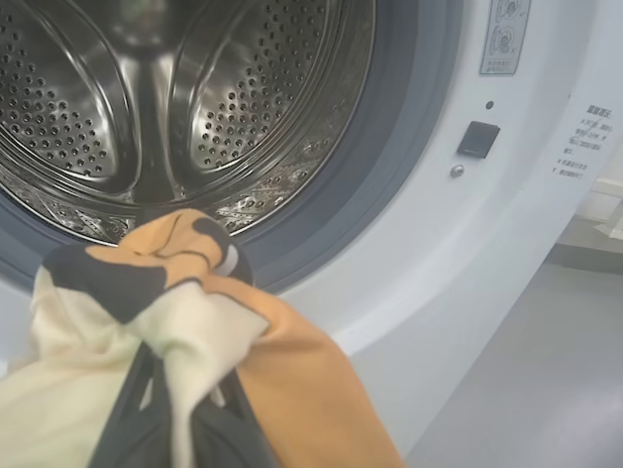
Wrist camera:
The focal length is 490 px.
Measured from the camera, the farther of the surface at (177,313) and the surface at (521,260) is the surface at (521,260).
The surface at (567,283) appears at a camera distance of 152 cm.
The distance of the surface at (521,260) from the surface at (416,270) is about 8 cm.
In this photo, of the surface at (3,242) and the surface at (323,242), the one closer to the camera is the surface at (3,242).
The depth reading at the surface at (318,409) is 11 cm.
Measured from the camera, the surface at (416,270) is 39 cm away.
